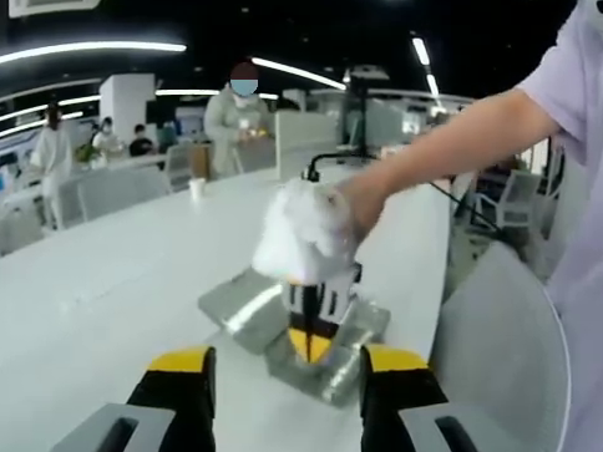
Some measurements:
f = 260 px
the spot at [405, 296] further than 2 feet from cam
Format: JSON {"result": false}
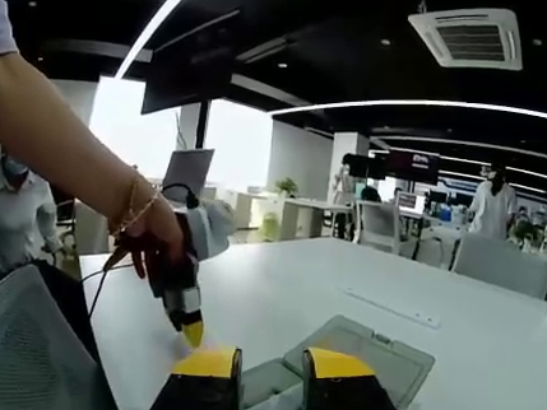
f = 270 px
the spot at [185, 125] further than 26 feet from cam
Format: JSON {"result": false}
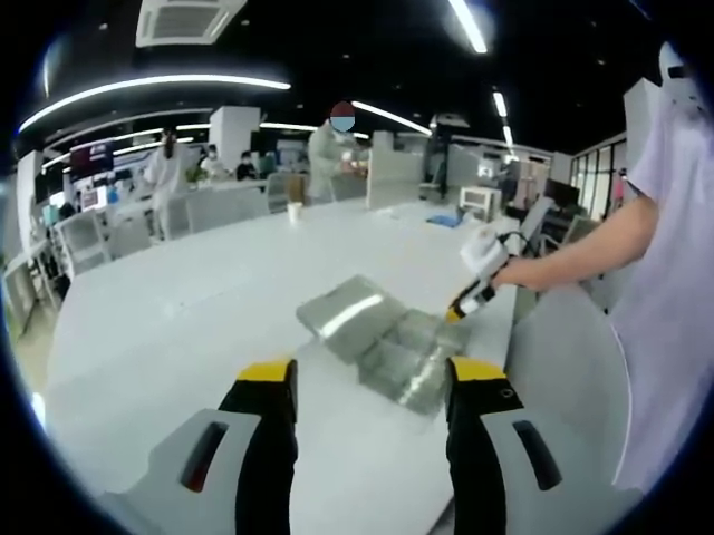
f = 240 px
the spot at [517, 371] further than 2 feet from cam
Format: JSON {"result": false}
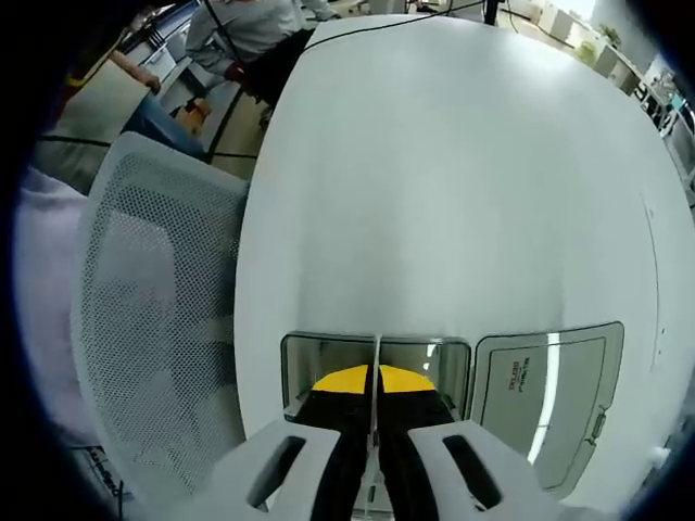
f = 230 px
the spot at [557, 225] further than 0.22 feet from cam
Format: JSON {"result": true}
